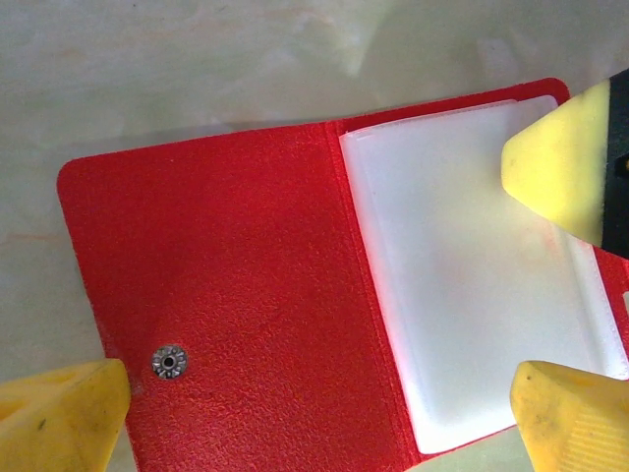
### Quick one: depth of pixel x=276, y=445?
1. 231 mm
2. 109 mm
2

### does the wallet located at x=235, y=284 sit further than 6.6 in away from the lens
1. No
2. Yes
1

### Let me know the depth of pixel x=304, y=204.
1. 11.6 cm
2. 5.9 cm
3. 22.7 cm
1

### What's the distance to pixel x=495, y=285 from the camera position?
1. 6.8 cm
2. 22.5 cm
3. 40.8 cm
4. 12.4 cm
4

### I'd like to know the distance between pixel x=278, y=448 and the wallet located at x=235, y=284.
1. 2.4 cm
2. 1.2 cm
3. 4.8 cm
3

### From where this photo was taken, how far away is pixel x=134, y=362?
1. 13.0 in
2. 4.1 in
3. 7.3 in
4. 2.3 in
2

